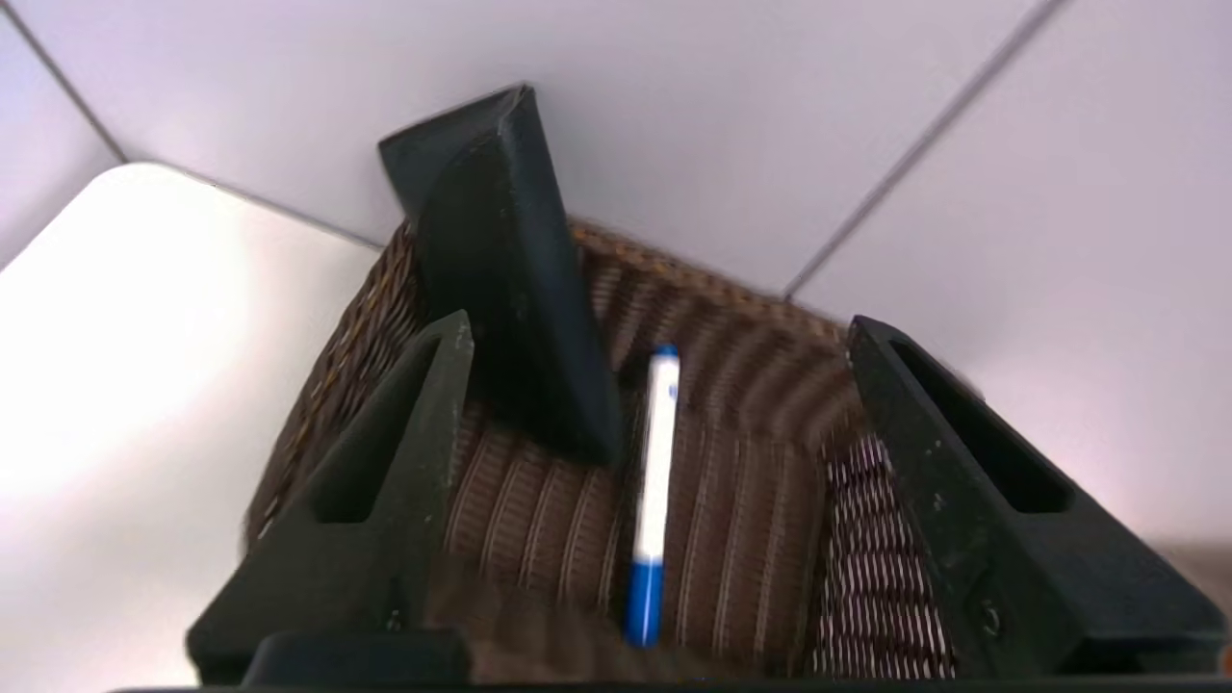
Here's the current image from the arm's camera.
Operator: Which is at less depth: the black pouch or the blue cap?
Robot: black pouch
Operator: The black pouch width, in mm? Number only.
Robot: 73
Operator: Quick check: how far is the black pouch located at (500, 269) from the blue cap located at (646, 603), in mm? Number only.
Robot: 182
Operator: From the image, estimate how long the black pouch really is. (Unit: mm) Number only.
Robot: 160
